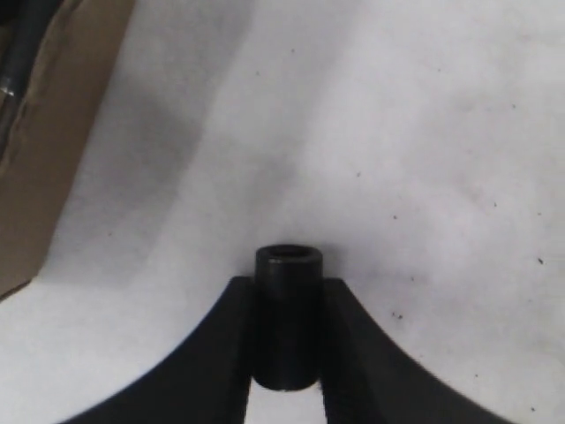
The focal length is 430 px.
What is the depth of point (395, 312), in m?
0.126
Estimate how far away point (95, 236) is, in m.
0.122
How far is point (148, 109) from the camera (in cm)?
11.8
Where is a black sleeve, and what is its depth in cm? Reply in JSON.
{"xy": [288, 328], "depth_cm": 10.5}
